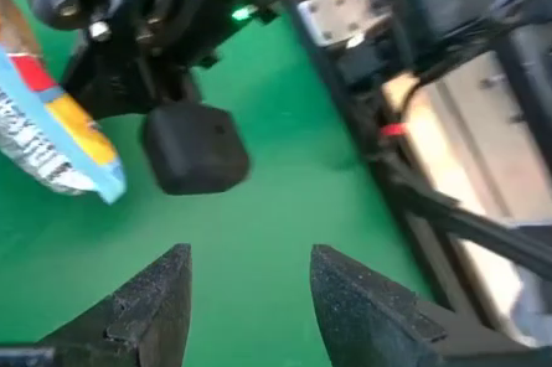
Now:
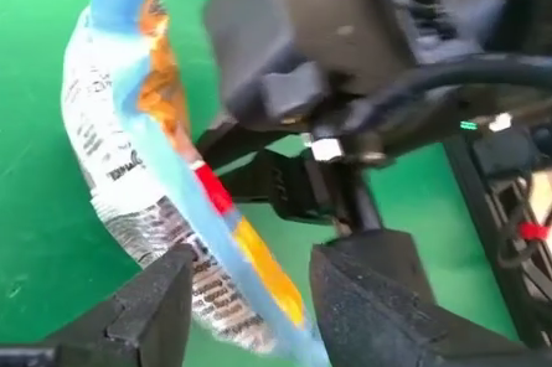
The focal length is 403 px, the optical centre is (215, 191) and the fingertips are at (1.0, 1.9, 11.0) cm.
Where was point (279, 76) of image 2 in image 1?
out of view
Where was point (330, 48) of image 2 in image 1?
out of view
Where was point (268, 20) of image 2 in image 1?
out of view
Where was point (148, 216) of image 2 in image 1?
out of view
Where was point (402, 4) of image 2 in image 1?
out of view
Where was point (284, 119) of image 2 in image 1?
[63, 12]
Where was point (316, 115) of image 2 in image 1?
[90, 8]
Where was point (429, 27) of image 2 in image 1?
out of view
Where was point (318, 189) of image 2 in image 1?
[149, 85]
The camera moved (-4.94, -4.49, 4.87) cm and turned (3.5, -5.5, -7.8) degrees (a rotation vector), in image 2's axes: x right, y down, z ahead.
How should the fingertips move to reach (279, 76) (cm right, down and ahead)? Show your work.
In image 1: out of view, so can't triangulate
Depth: about 10.5 cm
Right of the camera = (x - centre x) * depth / focal length = (279 - 215) * 10.5 / 403 = 1.7 cm
Down from the camera = (y - centre y) * depth / focal length = (76 - 191) * 10.5 / 403 = -3.0 cm
Offset = (right, down, depth) - fingertips = (1.7, -3.0, 10.5) - (1.0, 1.9, 11.0) = (0.7, -4.9, -0.5) cm
Between the fingers? no
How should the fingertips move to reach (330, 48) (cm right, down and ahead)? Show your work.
In image 1: out of view, so can't triangulate
Depth: about 10.8 cm
Right of the camera = (x - centre x) * depth / focal length = (330 - 215) * 10.8 / 403 = 3.1 cm
Down from the camera = (y - centre y) * depth / focal length = (48 - 191) * 10.8 / 403 = -3.8 cm
Offset = (right, down, depth) - fingertips = (3.1, -3.8, 10.8) - (1.0, 1.9, 11.0) = (2.1, -5.7, -0.2) cm
Between the fingers? no
